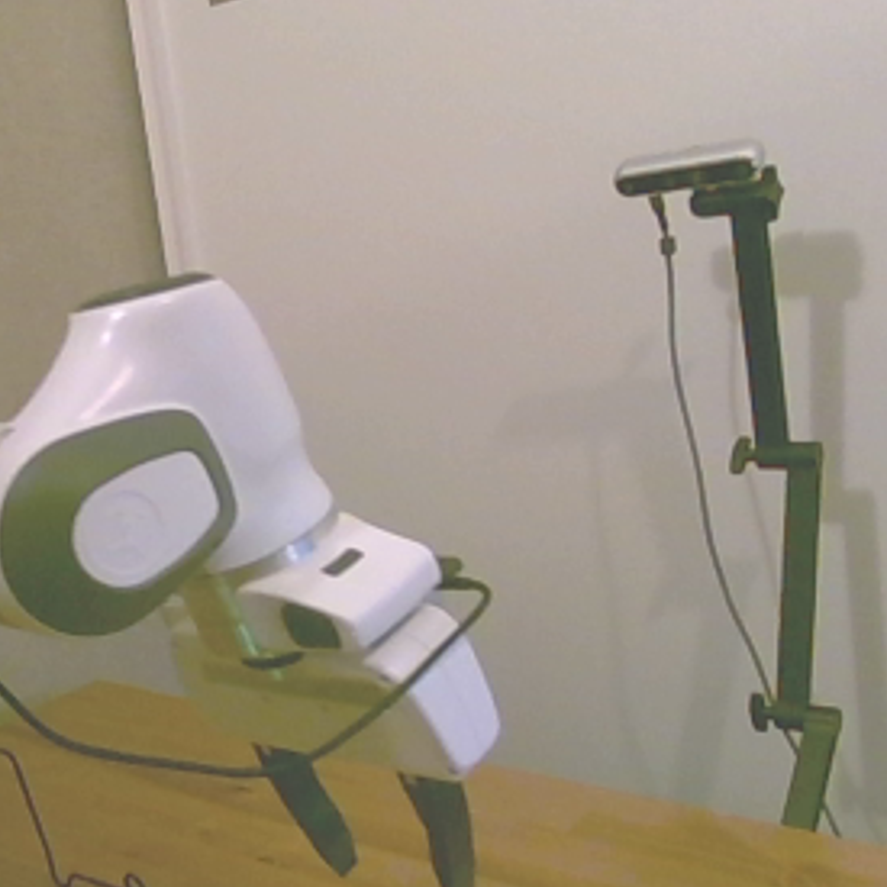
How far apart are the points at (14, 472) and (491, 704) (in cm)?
24.2
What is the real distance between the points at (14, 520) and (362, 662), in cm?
16.8
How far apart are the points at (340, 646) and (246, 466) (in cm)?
9.1
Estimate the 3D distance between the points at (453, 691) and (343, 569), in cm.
7.4
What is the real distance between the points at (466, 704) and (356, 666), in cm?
5.3
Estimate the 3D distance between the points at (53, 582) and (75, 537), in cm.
2.0
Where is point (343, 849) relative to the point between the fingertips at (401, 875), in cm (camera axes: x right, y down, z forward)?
-3.1, -0.8, 2.6
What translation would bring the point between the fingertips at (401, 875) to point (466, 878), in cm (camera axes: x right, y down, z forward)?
3.0, -0.9, -3.9
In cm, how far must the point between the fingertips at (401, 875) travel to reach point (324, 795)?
6.1
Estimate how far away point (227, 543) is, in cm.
57.3
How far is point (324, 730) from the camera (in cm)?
63.3
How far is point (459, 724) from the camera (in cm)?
57.1
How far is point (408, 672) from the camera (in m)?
0.557
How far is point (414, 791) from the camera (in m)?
0.620
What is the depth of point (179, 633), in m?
0.682
